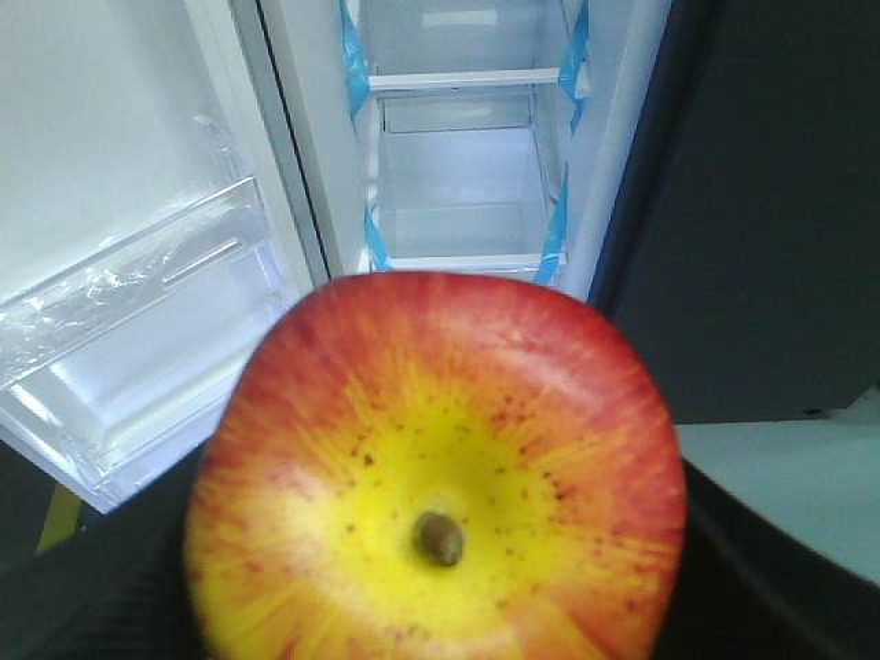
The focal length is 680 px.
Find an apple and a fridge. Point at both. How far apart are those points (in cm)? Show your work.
Apple: at (437, 440), depth ≈ 8.7 cm
Fridge: at (468, 180), depth ≈ 131.0 cm
Offset across the image ≈ 27.0 cm
Depth offset = 131.0 - 8.7 = 122.3 cm
Distance = √(offset across the image² + depth offset²) = √(27.0² + 122.3²) = 125.2 cm
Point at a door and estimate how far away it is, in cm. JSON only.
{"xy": [112, 138], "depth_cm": 55.1}
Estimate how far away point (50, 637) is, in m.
0.064
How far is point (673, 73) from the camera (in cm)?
65.6
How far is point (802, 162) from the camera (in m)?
0.705
